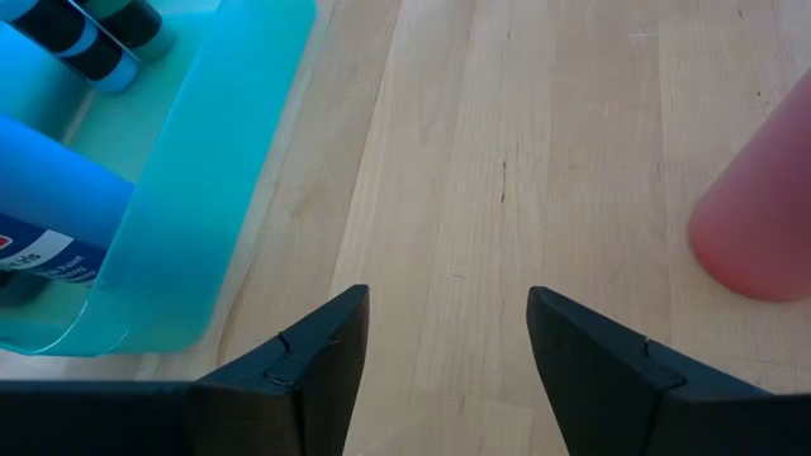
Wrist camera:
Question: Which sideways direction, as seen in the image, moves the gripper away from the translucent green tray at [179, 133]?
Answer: Right.

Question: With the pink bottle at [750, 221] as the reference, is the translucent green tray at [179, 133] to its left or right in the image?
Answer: Left.

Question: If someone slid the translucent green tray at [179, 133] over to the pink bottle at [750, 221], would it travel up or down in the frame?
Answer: Down.

